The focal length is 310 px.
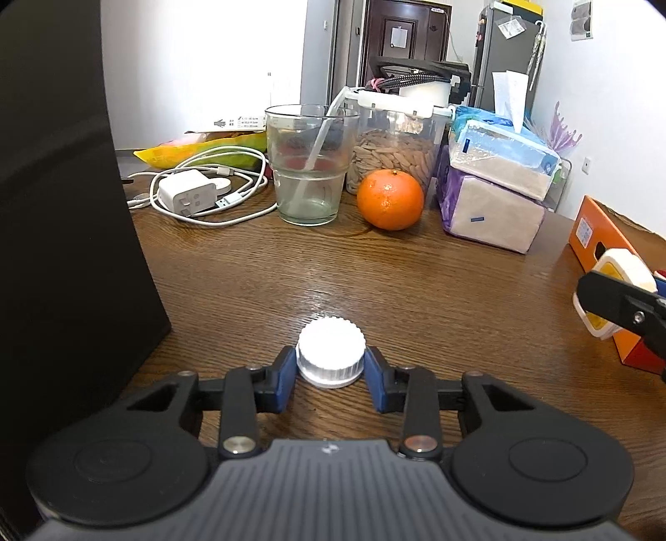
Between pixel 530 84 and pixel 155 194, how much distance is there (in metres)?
3.07

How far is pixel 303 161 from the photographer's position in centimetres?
25.6

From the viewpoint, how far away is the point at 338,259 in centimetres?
26.0

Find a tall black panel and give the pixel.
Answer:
(63, 208)

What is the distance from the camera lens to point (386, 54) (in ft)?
11.63

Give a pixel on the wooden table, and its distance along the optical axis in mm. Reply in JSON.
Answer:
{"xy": [416, 283], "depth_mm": 241}

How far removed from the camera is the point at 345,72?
3252 mm

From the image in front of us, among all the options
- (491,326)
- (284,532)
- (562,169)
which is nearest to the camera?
(284,532)

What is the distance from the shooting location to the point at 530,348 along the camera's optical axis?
192mm

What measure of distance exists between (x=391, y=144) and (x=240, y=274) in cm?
21.0

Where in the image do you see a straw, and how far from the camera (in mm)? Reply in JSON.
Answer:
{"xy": [310, 167], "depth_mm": 261}

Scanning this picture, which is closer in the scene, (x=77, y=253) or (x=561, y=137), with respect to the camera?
(x=77, y=253)

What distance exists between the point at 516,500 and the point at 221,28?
3052mm

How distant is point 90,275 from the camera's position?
114 millimetres

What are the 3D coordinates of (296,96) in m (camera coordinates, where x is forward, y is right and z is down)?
(2.235, -0.286, -1.483)

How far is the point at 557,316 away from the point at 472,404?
0.21 meters

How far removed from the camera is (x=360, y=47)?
3495 mm

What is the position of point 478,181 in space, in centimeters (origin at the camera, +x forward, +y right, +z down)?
(26.3, 13.9, -9.1)

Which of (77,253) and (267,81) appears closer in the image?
(77,253)

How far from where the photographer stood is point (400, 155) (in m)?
0.32

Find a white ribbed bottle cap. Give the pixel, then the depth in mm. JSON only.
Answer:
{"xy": [332, 350], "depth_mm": 149}
